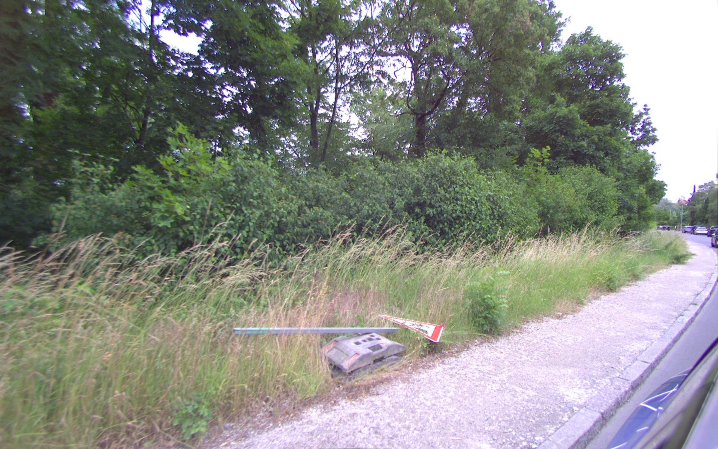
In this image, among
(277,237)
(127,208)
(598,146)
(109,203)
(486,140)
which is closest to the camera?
(109,203)

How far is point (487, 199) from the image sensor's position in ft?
24.5

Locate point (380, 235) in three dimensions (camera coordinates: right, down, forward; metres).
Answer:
(0.47, 0.25, 6.48)

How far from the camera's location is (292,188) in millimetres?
6016

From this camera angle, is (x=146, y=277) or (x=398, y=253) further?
(x=398, y=253)

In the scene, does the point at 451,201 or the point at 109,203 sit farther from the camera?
the point at 451,201

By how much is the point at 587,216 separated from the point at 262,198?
39.2 feet

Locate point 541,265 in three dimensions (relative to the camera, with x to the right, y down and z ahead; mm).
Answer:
(3444, 802, 6814)

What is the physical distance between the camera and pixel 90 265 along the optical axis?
3.80 metres

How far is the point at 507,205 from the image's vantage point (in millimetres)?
8247

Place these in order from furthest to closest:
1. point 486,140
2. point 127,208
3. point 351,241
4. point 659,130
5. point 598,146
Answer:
1. point 659,130
2. point 598,146
3. point 486,140
4. point 351,241
5. point 127,208

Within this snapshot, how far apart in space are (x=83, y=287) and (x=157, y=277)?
75 cm

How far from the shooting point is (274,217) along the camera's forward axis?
15.8ft

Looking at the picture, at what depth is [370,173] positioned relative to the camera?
636cm

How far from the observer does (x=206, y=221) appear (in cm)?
486

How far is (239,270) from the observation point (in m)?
4.32

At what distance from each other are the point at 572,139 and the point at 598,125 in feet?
5.14

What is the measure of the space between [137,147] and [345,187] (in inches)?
187

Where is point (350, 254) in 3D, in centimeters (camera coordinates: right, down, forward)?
(-6, 52, 583)

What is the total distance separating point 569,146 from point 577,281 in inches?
477

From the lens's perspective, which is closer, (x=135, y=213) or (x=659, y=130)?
(x=135, y=213)

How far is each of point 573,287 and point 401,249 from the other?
328 cm

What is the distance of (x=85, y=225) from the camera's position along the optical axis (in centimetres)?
382
